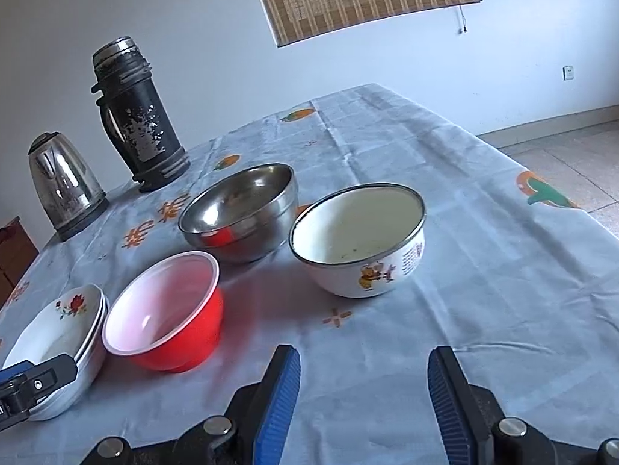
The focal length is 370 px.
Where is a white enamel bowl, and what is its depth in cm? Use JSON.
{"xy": [361, 240], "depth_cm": 33.1}
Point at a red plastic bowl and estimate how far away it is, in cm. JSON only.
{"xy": [168, 312], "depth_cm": 31.0}
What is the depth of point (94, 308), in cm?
31.8
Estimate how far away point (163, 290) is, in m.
0.307
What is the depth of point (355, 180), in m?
0.445
